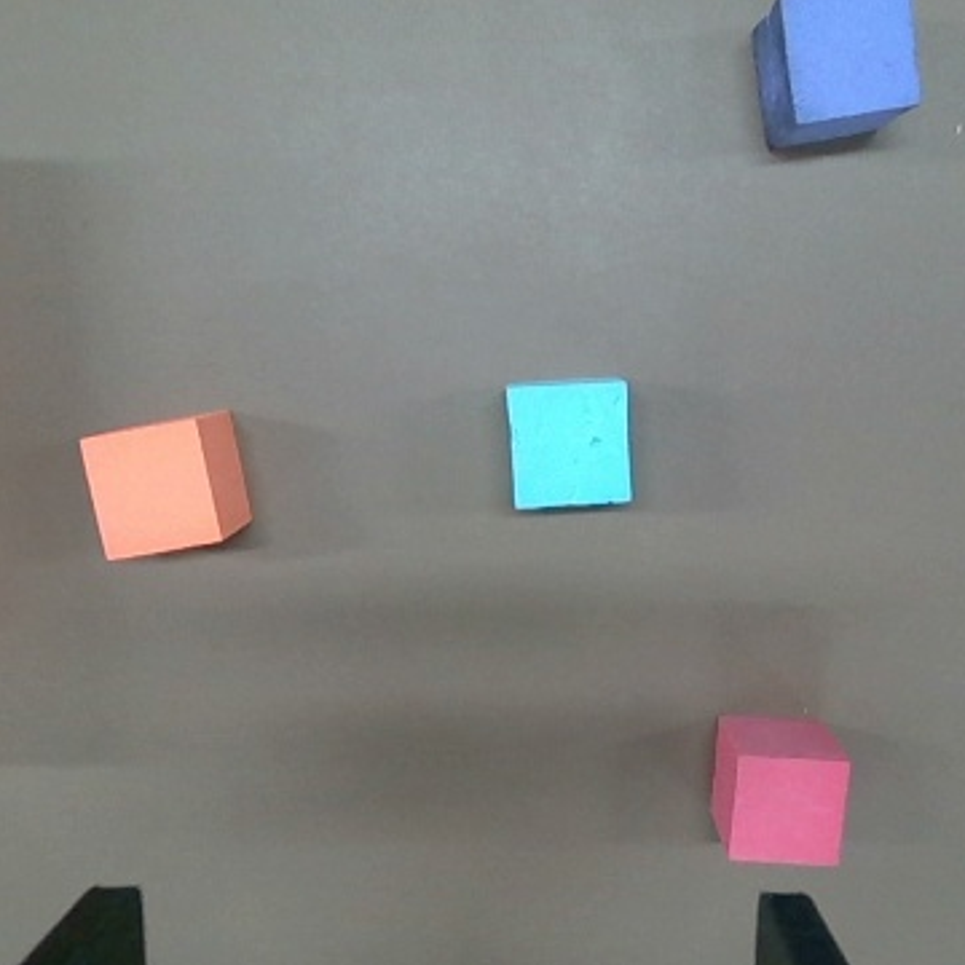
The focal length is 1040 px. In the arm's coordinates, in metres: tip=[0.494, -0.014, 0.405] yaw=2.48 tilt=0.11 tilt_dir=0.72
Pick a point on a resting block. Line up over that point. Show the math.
Resting block: pixel (837, 44)
Going straight down, the gripper lands at: (514, 507)
Error right in the image ≈ 0.151 m
Error up in the image ≈ 0.211 m
Image right, in the arm's axes = (cos(yaw), sin(yaw)) = (cos(2.48), sin(2.48)) = (-0.789, 0.614)
Image up, in the arm's axes = (-sin(yaw), cos(yaw)) = (-0.614, -0.789)
Move = error right × image right + error up × image up = 0.151 × (-0.789, 0.614) + 0.211 × (-0.614, -0.789) = (-0.249, -0.074) m
Target = tip + move = (0.494, -0.014) + (-0.249, -0.074) = (0.245, -0.088) m
Distance to move = √((-0.249)² + (-0.074)²) = 0.260 m
Lined up before the move (within 0.02 m)? 0.260 ≥ 0.02, so no
